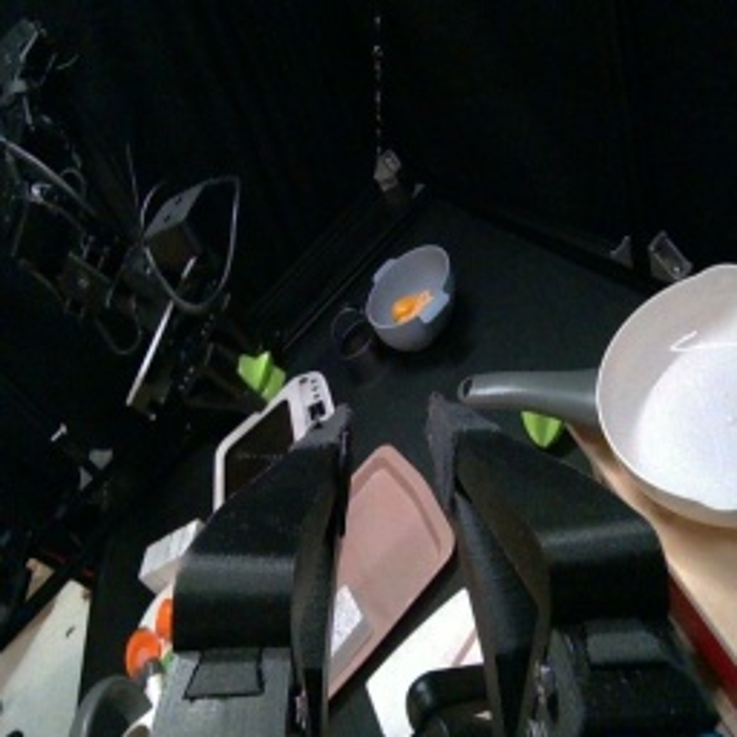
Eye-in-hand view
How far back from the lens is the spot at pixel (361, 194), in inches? approximately 35.8 inches
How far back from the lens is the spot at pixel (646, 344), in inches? approximately 10.1 inches
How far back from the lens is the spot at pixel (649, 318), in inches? approximately 10.1 inches
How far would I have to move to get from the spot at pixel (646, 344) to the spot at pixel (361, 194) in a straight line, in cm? approximately 72.1 centimetres
